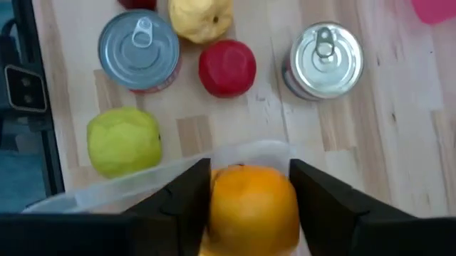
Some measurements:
Query: Could you estimate how far the round orange fruit is from the fingertips of the gripper in inches? Reply in plain English.
Result: The distance separating the round orange fruit from the fingertips is 1.1 inches.
